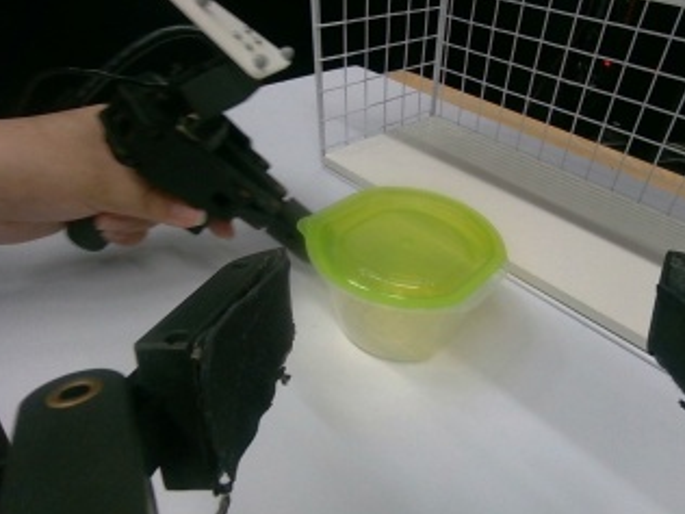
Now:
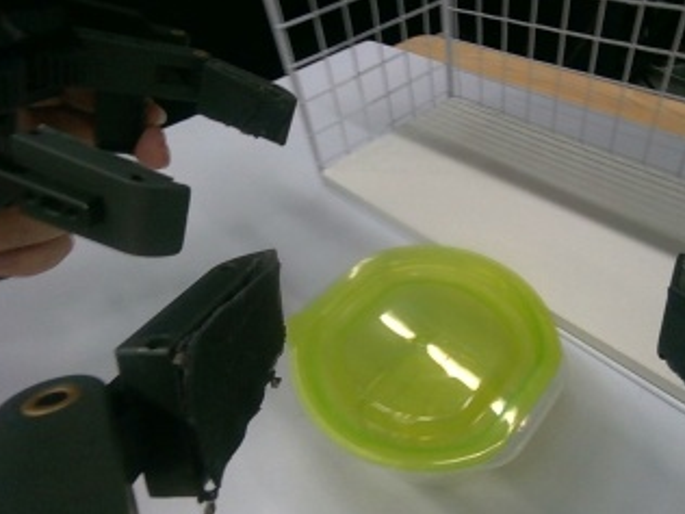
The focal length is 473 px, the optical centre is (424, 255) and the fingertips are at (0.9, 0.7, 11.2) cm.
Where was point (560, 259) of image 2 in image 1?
[521, 232]
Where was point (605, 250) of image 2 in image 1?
[557, 230]
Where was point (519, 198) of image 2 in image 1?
[490, 191]
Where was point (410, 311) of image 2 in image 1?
[398, 226]
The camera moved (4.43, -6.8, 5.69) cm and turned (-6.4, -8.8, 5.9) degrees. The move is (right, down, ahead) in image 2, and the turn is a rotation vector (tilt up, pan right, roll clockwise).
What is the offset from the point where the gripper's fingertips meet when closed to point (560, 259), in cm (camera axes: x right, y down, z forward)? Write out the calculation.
Match in image 1: (521, 232)
Lens distortion: small
Without the rotation = (521, 232) rotated by (6.4, 8.8, -5.9) degrees = (596, 162)
Shift in y = 162 − 259 = -97 px
Pixels from centre = 162 − 255 = -93 px
Depth = (focal length × move down − pixels from centre × move ahead) ÷ shift = (473 × (-6.8) − (-93) × 5.69) ÷ (-97) = (-3216.4 − (-529.17)) ÷ (-97) = -2687.23 ÷ (-97) = 27.7 cm
Right of the camera = (x − centre x) × depth ÷ focal length = (560 − 424) × 27.7 ÷ 473 = 8.0 cm
Down from the camera = (y − centre y) × depth ÷ focal length = (259 − 255) × 27.7 ÷ 473 = 0.2 cm
Offset = (right, down, depth) − fingertips = (8.0, 0.2, 27.7) − (0.9, 0.7, 11.2) = (7.1, -0.5, 16.5) cm
Would closing now pinch that exact spot? no
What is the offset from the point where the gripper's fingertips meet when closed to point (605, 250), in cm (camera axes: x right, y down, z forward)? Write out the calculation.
Match in image 1: (557, 230)
Lens distortion: small
Without the rotation = (557, 230) rotated by (6.4, 8.8, -5.9) degrees = (636, 155)
Shift in y = 155 − 250 = -95 px
Pixels from centre = 155 − 255 = -100 px
Depth = (focal length × move down − pixels from centre × move ahead) ÷ shift = (473 × (-6.8) − (-100) × 5.69) ÷ (-95) = (-3216.4 − (-569)) ÷ (-95) = -2647.4 ÷ (-95) = 27.9 cm
Right of the camera = (x − centre x) × depth ÷ focal length = (605 − 424) × 27.9 ÷ 473 = 10.7 cm
Down from the camera = (y − centre y) × depth ÷ focal length = (250 − 255) × 27.9 ÷ 473 = -0.3 cm
Offset = (right, down, depth) − fingertips = (10.7, -0.3, 27.9) − (0.9, 0.7, 11.2) = (9.8, -1.0, 16.7) cm
Would closing now pinch that exact spot? no
